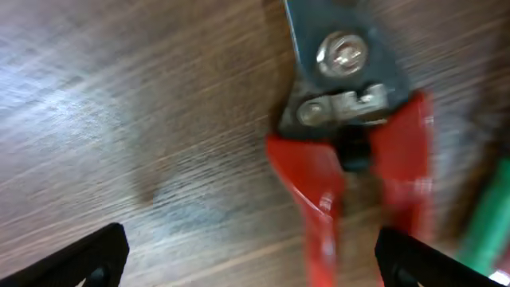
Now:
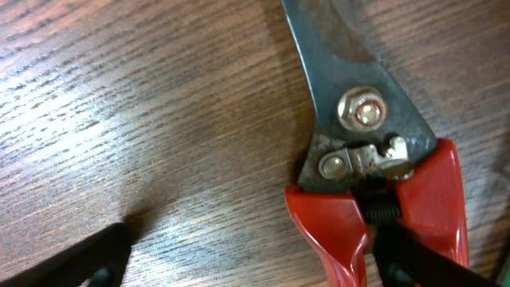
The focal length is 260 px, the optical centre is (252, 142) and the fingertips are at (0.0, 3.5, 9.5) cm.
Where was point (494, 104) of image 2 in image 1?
[473, 51]
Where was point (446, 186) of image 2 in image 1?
[420, 132]
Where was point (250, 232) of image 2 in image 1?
[238, 185]
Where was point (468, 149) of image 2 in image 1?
[446, 98]
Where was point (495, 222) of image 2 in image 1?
[466, 171]
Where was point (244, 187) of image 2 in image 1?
[230, 141]
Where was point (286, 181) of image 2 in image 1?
[268, 130]
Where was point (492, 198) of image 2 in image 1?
[465, 148]
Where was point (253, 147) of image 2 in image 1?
[237, 100]
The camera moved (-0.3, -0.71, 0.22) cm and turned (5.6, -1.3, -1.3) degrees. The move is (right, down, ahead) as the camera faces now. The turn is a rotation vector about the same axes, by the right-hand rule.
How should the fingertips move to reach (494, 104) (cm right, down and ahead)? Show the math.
Match in image 1: (473, 51)
Lens distortion: small
Without the rotation = (473, 51) rotated by (-5.6, 1.3, 1.3) degrees = (479, 82)
Disparity in y = 82 - 104 = -22 px
Pixels from centre = 82 - 142 = -60 px
Depth = (focal length * move down - pixels from centre * move ahead) / disparity = (260 * (-0.71) - (-60) * 0.22) / (-22) = (-184.6 - (-13.2)) / (-22) = -171.4 / (-22) = 7.8 cm
Right of the camera = (x - centre x) * depth / focal length = (494 - 252) * 7.8 / 260 = 7.3 cm
Down from the camera = (y - centre y) * depth / focal length = (104 - 142) * 7.8 / 260 = -1.1 cm
From the fingertips = (right, down, depth) - fingertips = (7.3, -1.1, 7.8) - (0.0, 3.5, 9.5) = (7.3, -4.6, -1.7) cm
If I closed now, would that point be between the fingertips? no
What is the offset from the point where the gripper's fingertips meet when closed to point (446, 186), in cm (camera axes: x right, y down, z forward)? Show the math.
Match in image 1: (420, 132)
Lens distortion: small
Without the rotation = (420, 132) rotated by (-5.6, 1.3, 1.3) degrees = (429, 161)
Disparity in y = 161 - 186 = -25 px
Pixels from centre = 161 - 142 = 19 px
Depth = (focal length * move down - pixels from centre * move ahead) / disparity = (260 * (-0.71) - 19 * 0.22) / (-25) = (-184.6 - 4.18) / (-25) = -188.78 / (-25) = 7.6 cm
Right of the camera = (x - centre x) * depth / focal length = (446 - 252) * 7.6 / 260 = 5.7 cm
Down from the camera = (y - centre y) * depth / focal length = (186 - 142) * 7.6 / 260 = 1.3 cm
From the fingertips = (right, down, depth) - fingertips = (5.7, 1.3, 7.6) - (0.0, 3.5, 9.5) = (5.7, -2.2, -1.9) cm
If I closed now, would that point be between the fingertips? no
